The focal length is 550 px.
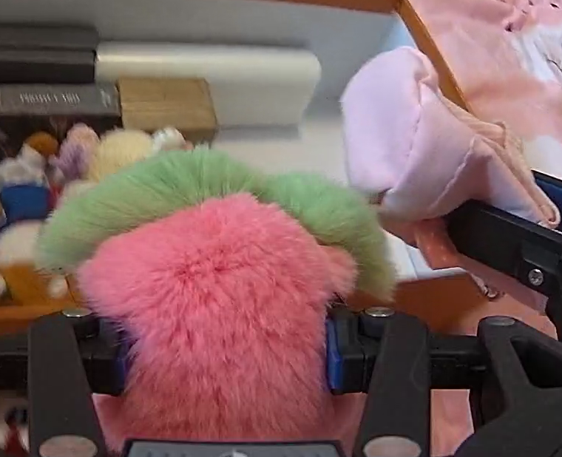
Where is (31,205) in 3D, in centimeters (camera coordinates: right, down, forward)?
(-13.0, -0.9, 26.7)

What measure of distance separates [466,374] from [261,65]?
0.311 metres

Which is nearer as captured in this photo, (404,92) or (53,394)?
(53,394)

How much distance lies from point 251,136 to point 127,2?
0.452 ft

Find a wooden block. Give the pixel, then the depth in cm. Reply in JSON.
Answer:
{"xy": [165, 103], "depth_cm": 32.9}

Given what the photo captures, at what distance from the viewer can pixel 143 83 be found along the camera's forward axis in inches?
13.07

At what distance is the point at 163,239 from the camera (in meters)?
0.121

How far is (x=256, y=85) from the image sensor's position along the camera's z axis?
1.240 feet

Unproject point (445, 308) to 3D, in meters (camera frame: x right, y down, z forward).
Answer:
(0.093, 0.047, 0.302)

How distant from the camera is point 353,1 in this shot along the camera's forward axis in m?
0.364

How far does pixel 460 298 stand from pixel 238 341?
8.54 inches

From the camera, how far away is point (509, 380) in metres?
0.080

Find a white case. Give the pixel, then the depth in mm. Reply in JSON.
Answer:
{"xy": [200, 68], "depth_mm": 355}

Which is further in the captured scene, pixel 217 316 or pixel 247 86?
pixel 247 86

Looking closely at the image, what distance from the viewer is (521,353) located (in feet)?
0.304

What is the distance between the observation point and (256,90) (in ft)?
1.253

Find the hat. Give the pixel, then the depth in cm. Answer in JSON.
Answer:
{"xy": [415, 146], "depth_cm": 15.1}

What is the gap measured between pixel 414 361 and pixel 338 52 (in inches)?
13.98

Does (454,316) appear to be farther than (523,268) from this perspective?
Yes

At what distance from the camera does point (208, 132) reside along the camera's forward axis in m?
0.334
